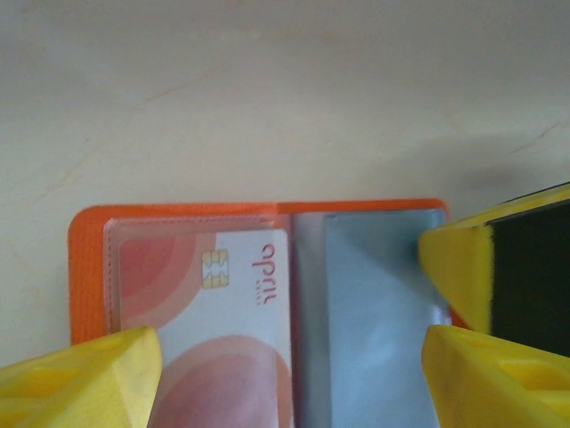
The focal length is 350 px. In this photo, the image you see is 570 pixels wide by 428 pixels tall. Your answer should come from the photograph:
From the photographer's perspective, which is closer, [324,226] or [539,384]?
[539,384]

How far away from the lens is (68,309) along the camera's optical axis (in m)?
0.11

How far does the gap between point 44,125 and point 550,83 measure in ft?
0.76

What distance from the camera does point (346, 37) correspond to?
146 mm

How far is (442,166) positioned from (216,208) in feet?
0.34

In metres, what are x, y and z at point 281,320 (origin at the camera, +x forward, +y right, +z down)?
(0.119, -0.001, 0.036)

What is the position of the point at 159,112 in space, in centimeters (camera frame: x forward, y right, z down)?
(12.4, -4.5, -3.6)

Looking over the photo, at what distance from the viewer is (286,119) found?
0.14 metres

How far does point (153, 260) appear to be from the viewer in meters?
0.10

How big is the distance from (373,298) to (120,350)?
3.57 inches

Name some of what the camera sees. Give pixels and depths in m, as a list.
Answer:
- holder [179, 213]: 0.119 m

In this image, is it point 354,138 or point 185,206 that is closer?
point 185,206

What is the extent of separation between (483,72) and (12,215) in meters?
0.20

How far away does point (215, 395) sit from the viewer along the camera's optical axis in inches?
4.29

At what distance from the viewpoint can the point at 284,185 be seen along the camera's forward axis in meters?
0.14

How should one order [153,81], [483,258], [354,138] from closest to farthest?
[483,258] → [153,81] → [354,138]

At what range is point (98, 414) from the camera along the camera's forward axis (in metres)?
0.07

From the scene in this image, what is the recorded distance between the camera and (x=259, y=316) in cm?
11.5
